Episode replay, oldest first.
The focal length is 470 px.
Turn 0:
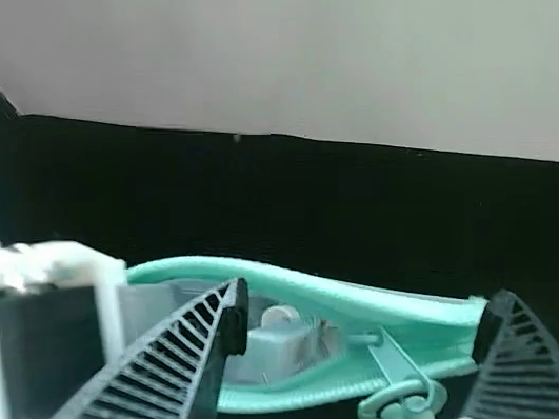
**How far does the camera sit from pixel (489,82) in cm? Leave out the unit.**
34.6

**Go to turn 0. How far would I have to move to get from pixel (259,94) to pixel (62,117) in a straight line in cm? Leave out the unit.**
32.1

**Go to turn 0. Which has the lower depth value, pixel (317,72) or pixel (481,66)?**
pixel (481,66)

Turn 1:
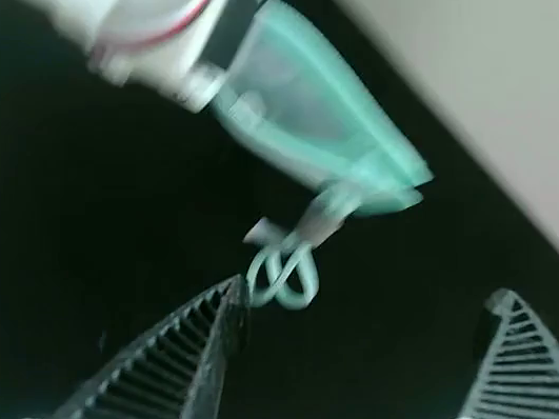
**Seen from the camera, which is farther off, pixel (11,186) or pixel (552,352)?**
pixel (11,186)

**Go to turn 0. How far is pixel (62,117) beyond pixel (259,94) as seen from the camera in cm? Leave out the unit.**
18.0

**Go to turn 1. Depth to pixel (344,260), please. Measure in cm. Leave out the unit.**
38.9

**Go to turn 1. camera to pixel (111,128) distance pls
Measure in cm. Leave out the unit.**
37.8

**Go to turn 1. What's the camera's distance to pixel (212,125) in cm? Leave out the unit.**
40.4

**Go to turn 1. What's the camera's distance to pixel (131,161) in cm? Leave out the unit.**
37.4

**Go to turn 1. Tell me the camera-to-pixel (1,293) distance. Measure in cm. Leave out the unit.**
31.7

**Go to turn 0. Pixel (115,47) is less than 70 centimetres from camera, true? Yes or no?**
Yes

